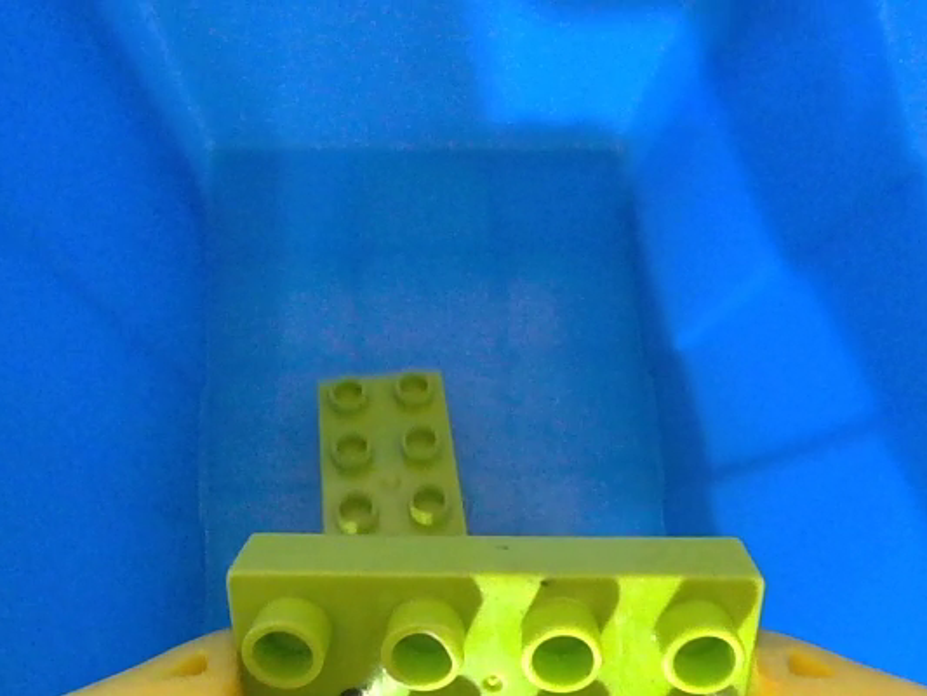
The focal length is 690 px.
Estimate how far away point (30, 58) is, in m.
0.122
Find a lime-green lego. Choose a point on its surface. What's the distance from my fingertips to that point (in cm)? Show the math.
Where the fingertips would meet: at (496, 678), depth ≈ 9.3 cm
Lime-green lego: at (564, 665), depth ≈ 8.1 cm
Ahead = object depth - fingertip depth = 8.1 - 9.3 = -1.2 cm
Right of the fingertips ≈ 0.8 cm
Down from the fingertips ≈ -0.6 cm
Straight-line distance = sqrt(ahead^2 + right^2 + down^2) = sqrt((-1.2)^2 + 0.8^2 + (-0.6)^2) = 1.6 cm
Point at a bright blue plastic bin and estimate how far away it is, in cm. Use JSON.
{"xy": [693, 244], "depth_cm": 17.6}
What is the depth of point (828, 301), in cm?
12.7
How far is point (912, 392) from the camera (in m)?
0.107
